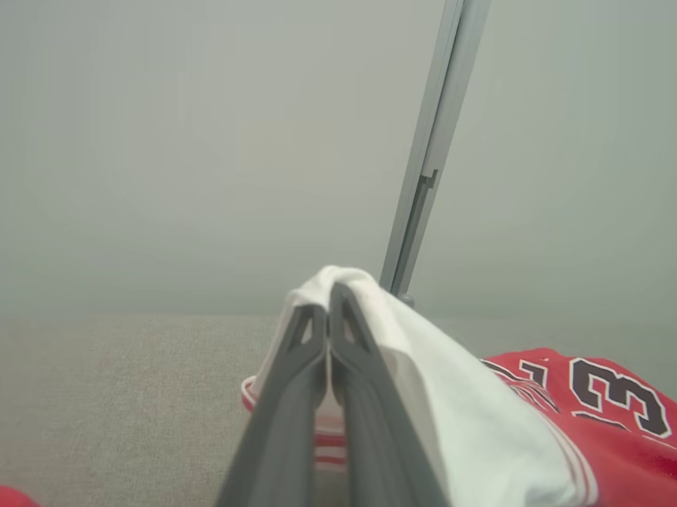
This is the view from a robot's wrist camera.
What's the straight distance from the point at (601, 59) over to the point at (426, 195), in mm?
386 mm
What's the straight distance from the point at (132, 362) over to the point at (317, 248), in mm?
414 mm
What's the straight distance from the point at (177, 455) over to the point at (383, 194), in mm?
533 mm
